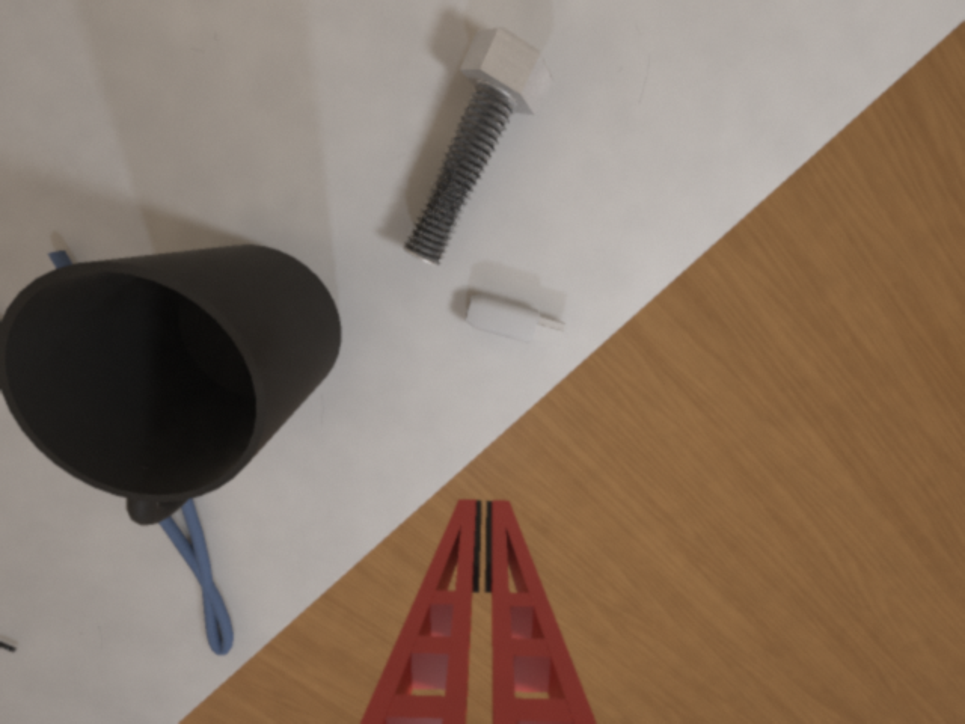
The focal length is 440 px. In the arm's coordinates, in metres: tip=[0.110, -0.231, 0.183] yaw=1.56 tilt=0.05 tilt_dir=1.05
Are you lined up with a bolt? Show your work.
Bolt: pixel (498, 91)
Where the gripper would land: (475, 342)
Offset right in the image ≈ 0.008 m
Offset up in the image ≈ 0.111 m
Image right, in the arm's axes = (cos(yaw), sin(yaw)) = (cos(1.56), sin(1.56)) = (0.011, 1.000)
Image up, in the arm's axes = (-sin(yaw), cos(yaw)) = (-1.000, 0.011)
Move = offset right · image right + offset up · image up = 0.008 · (0.011, 1.000) + 0.111 · (-1.000, 0.011) = (-0.111, 0.009) m
Goal = tip + move = (0.110, -0.231) + (-0.111, 0.009) = (-0.001, -0.222) m
Length of the move = √((-0.111)² + 0.009²) = 0.111 m
Lined up (within 0.02 m)? 0.111 ≥ 0.02, so no
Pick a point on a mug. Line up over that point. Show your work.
Mug: pixel (165, 367)
Where the gripper would land: (475, 342)
Offset right in the image ≈ -0.148 m
Offset up in the image ≈ -0.008 m
Image right, in the arm's axes = (cos(yaw), sin(yaw)) = (cos(1.56), sin(1.56)) = (0.011, 1.000)
Image up, in the arm's axes = (-sin(yaw), cos(yaw)) = (-1.000, 0.011)
Move = offset right · image right + offset up · image up = -0.148 · (0.011, 1.000) + (-0.008) · (-1.000, 0.011) = (0.006, -0.148) m
Goal = tip + move = (0.110, -0.231) + (0.006, -0.148) = (0.116, -0.379) m
Length of the move = √(0.006² + (-0.148)²) = 0.148 m
Lined up to begin with (within 0.02 m)? 0.148 ≥ 0.02, so no
